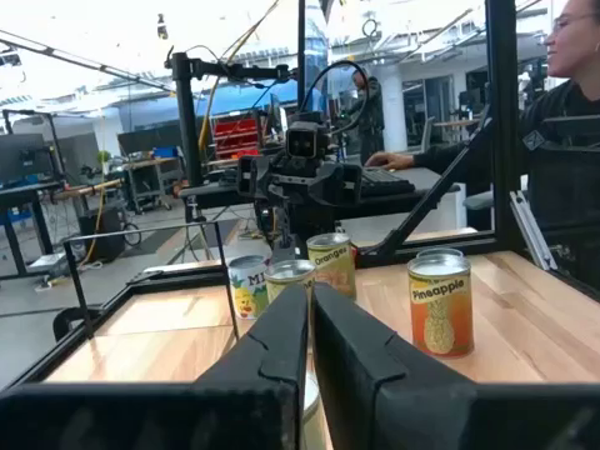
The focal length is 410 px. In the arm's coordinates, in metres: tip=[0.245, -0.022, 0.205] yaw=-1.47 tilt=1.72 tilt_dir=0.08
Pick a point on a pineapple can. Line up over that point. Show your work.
Pineapple can: at (441, 300)
Spot straight below the gripper: below the picture
Offset right in the picture: about 0.154 m
Offset up in the picture: about 0.306 m
Picture right, in the arm's axes = (cos(yaw), sin(yaw)) = (cos(-1.47), sin(-1.47)) = (0.101, -0.995)
Picture up, in the arm's axes = (-sin(yaw), cos(yaw)) = (0.995, 0.101)
Move = offset right * picture right + offset up * picture up = 0.154 * (0.101, -0.995) + 0.306 * (0.995, 0.101) = (0.320, -0.122) m
Goal = tip + move = (0.245, -0.022) + (0.320, -0.122) = (0.565, -0.144) m
Distance to move = sqrt(0.320^2 + (-0.122)^2) = 0.342 m
Lined up before the move (within 0.02 m)? 0.342 >= 0.02, so no
